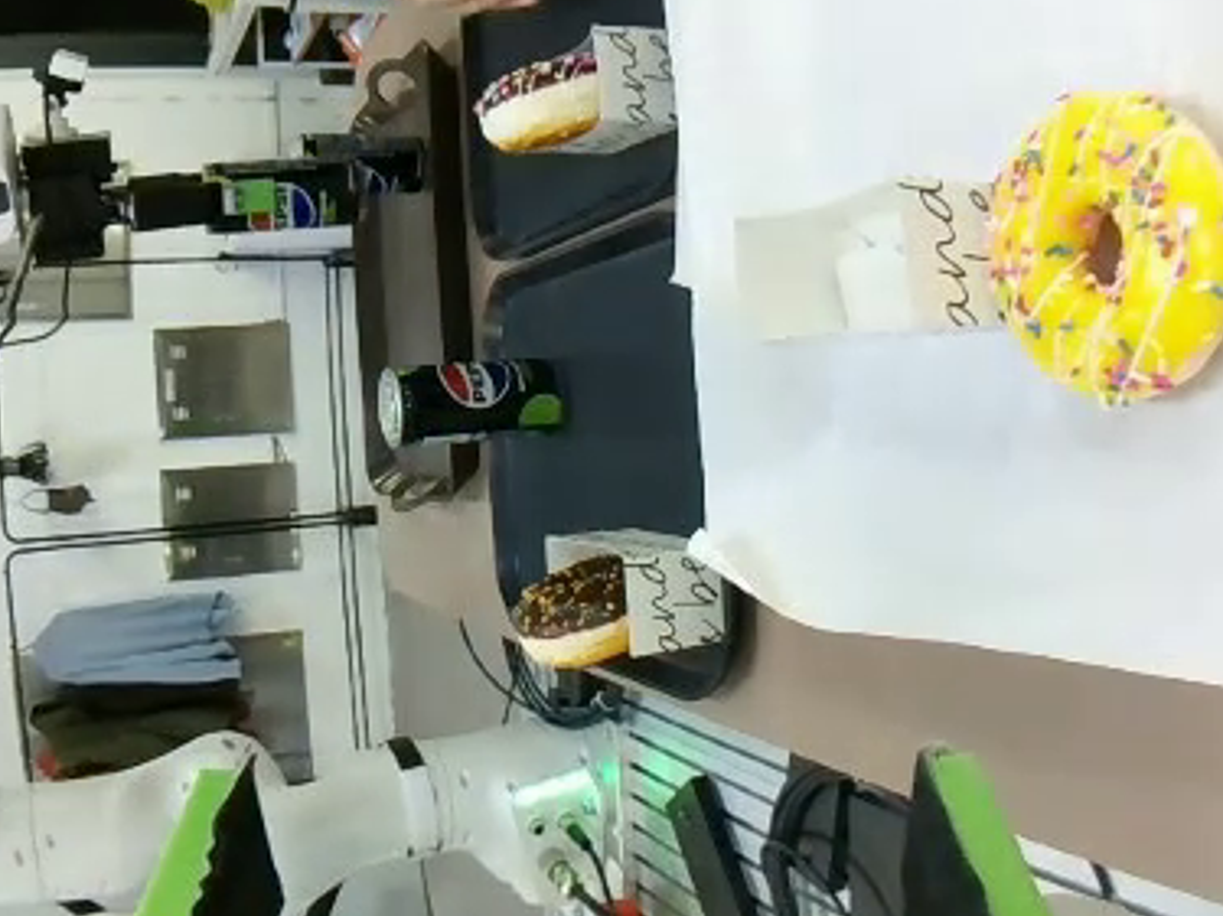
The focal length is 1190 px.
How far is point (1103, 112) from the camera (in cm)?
29.6
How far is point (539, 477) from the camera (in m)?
0.751
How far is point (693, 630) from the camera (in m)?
0.572
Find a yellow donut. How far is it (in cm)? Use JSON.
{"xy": [1120, 180], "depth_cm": 29.5}
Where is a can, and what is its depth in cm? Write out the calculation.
Location: (438, 402)
Edges: (378, 407), (557, 396)
Size in the image = sqrt((557 - 378)^2 + (407 - 396)^2) = 179 px
True size ≈ 10.8 cm
Distance from the camera = focal length * true size / size in the image = 1190 * 10.8 / 179 = 71.8 cm
